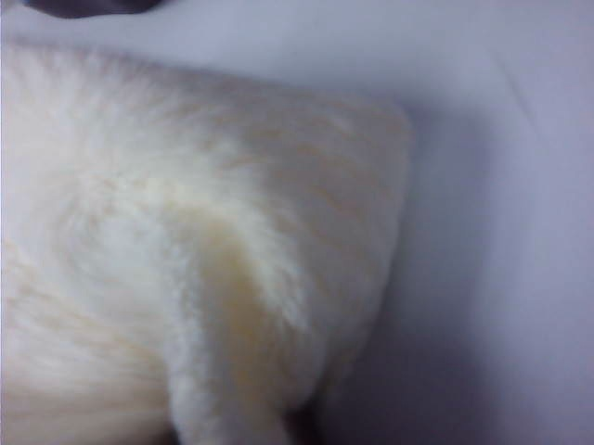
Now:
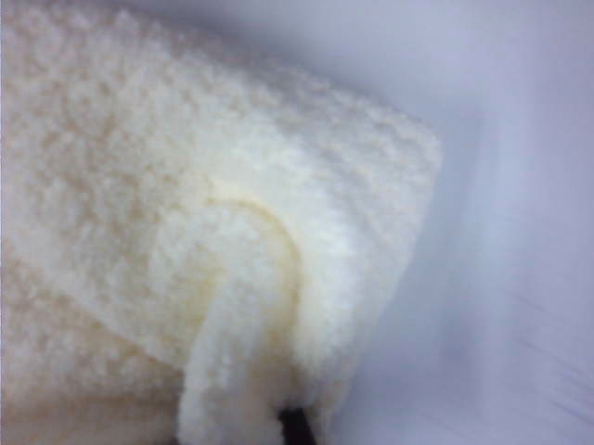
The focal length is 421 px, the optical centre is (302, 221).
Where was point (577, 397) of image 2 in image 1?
out of view
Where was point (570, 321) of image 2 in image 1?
out of view
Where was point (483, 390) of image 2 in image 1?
out of view
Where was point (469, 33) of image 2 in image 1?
out of view
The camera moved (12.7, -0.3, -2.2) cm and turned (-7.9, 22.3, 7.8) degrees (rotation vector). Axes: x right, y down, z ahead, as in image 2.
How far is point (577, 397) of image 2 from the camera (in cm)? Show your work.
In image 1: out of view, so can't triangulate
Depth by eye ≈ 11.9 cm
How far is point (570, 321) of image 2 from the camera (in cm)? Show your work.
In image 1: out of view, so can't triangulate
Depth by eye ≈ 12.2 cm
